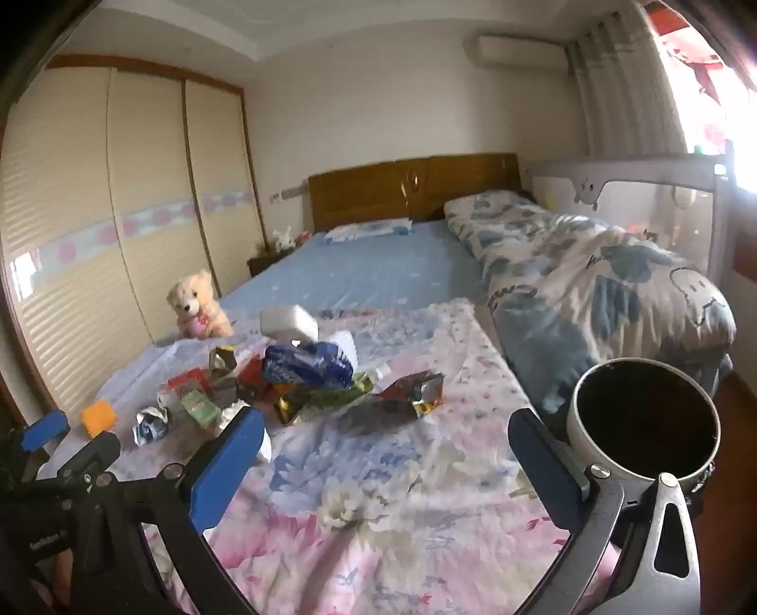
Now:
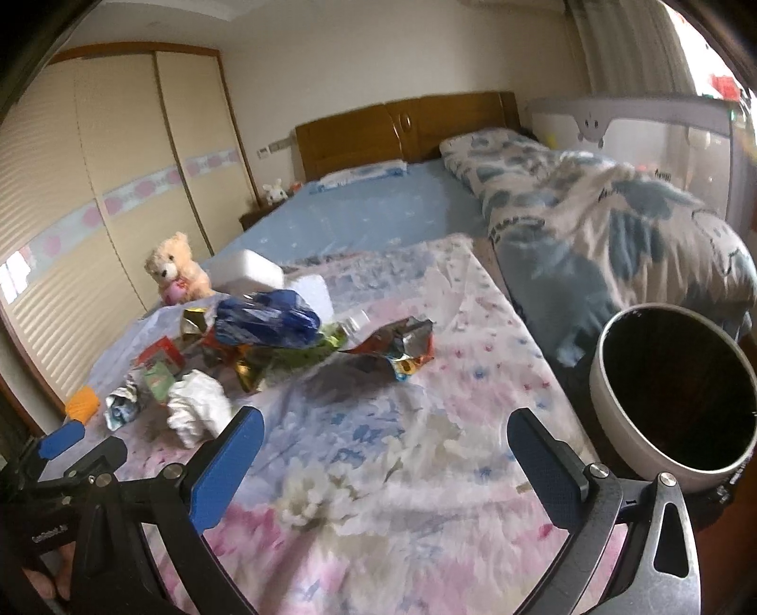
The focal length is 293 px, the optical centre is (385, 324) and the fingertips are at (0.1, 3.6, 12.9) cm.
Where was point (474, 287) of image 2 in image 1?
[475, 347]
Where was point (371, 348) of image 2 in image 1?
[394, 393]
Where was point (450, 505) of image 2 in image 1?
[460, 506]
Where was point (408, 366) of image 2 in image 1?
[425, 407]
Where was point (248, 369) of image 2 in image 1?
[288, 405]
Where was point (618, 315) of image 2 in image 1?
[593, 369]
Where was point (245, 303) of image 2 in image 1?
[292, 350]
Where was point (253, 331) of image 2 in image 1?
[299, 374]
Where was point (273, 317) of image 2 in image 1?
[318, 363]
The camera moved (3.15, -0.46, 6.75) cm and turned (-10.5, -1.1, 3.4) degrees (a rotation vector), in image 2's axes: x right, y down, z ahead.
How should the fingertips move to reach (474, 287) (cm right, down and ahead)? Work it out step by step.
Same point in image 1: (475, 347)
Lens distortion: small
Without the rotation = (475, 347) rotated by (10.5, 1.1, -3.4) degrees = (481, 288)
Shift in x = 481 − 474 = 7 px, too small to triangulate
Depth ≈ 33.5 cm
Right of the camera ≈ 10.6 cm
Down from the camera ≈ -4.4 cm
From the fingertips = (right, down, depth) − fingertips = (10.6, -4.4, 33.5) − (0.1, 3.6, 12.9) = (10.5, -8.0, 20.6) cm
Would the fingertips close on that exact spot? no
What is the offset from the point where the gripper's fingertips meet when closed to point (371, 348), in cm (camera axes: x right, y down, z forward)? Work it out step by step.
Same point in image 1: (394, 393)
Lens distortion: small
Without the rotation = (394, 393) rotated by (10.5, 1.1, -3.4) degrees = (402, 337)
Shift in x = 402 − 371 = 31 px
Pixels from centre = 402 − 385 = 17 px
Depth = (focal length × move right − pixels from centre × move ahead) ÷ shift = (293 × 3.15 − 17 × 6.75) ÷ 31 = (922.95 − 114.75) ÷ 31 = 808.2 ÷ 31 = 26.1 cm
Right of the camera = (x − centre x) × depth ÷ focal length = (371 − 385) × 26.1 ÷ 293 = -1.2 cm
Down from the camera = (y − centre y) × depth ÷ focal length = (348 − 324) × 26.1 ÷ 293 = 2.1 cm
From the fingertips = (right, down, depth) − fingertips = (-1.2, 2.1, 26.1) − (0.1, 3.6, 12.9) = (-1.3, -1.5, 13.2) cm
Would the fingertips close on that exact spot? no
